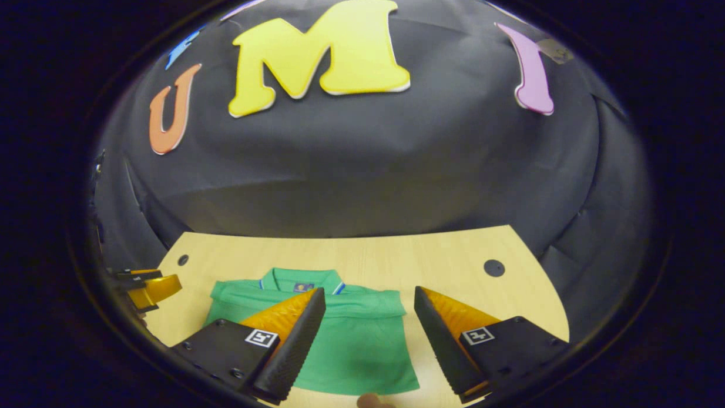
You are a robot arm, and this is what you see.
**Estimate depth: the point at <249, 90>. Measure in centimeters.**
25.5cm

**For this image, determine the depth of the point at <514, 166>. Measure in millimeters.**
313mm

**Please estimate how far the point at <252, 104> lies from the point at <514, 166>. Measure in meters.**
0.567m

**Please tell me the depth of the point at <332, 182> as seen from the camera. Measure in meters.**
0.354m

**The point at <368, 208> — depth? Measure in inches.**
15.6in

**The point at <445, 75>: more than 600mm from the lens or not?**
no

